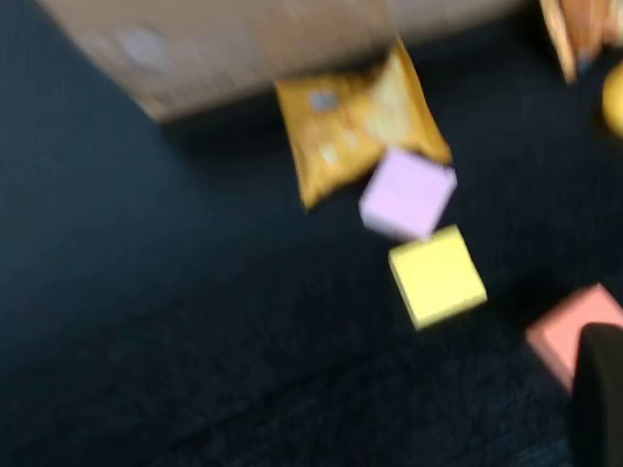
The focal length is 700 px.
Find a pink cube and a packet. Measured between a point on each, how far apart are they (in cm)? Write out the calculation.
Pink cube: pixel (408, 193), depth: about 34.3 cm
Packet: pixel (342, 118), depth: about 35.3 cm
Offset in the image plane: about 5.0 cm
Depth offset = 35.3 - 34.3 = 1.0 cm
Straight-line distance = sqrt(offset in the image plane^2 + depth offset^2) = sqrt(5.0^2 + 1.0^2) = 5.1 cm
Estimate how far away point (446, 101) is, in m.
0.381
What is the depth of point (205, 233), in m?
0.365
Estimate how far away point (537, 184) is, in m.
0.367
